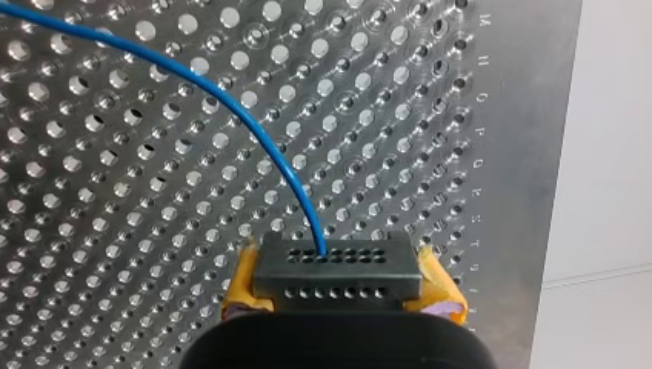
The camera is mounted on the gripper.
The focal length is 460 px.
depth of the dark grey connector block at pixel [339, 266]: 0.115 metres
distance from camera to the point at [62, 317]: 0.304 metres
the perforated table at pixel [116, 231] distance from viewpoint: 0.274 metres
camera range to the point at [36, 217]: 0.265 metres
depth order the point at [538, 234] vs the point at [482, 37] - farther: The point at [538, 234]
